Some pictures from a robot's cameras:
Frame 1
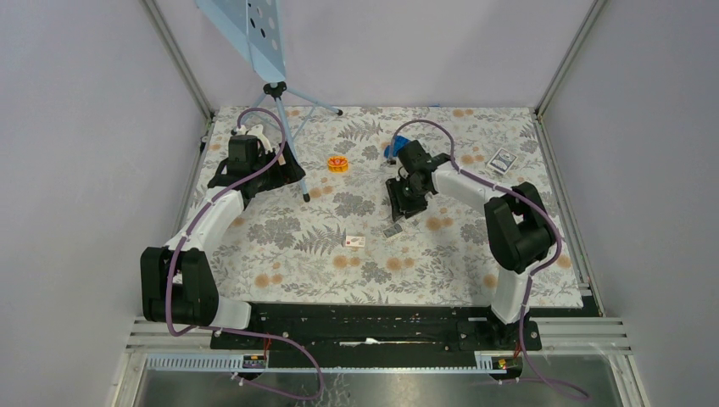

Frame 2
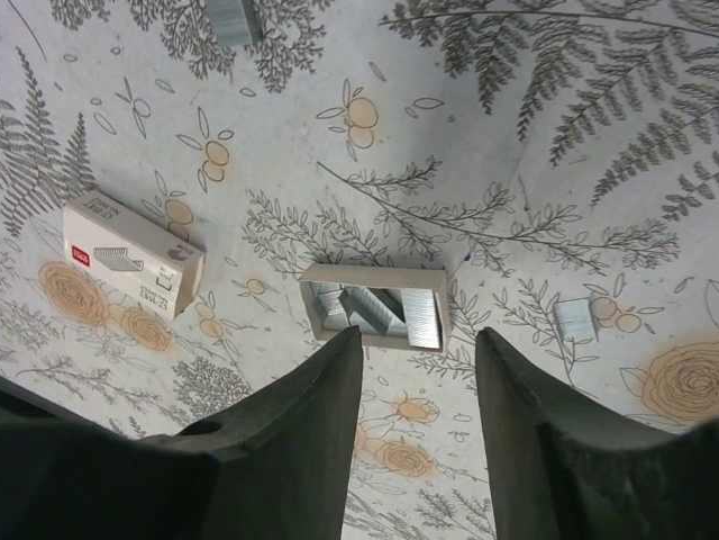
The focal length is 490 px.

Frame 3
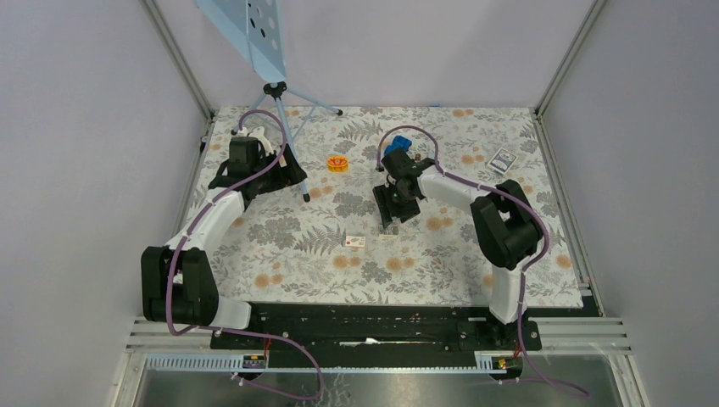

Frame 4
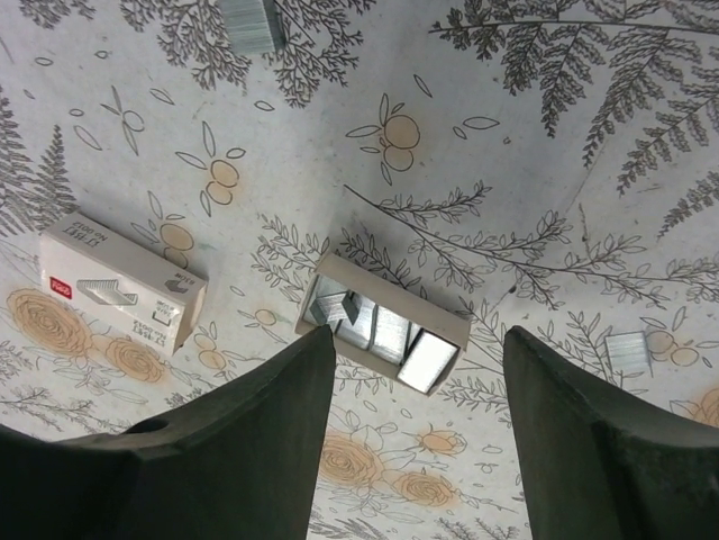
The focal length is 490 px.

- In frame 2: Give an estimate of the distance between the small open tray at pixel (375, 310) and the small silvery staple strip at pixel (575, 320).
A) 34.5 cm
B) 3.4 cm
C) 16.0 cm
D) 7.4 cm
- D
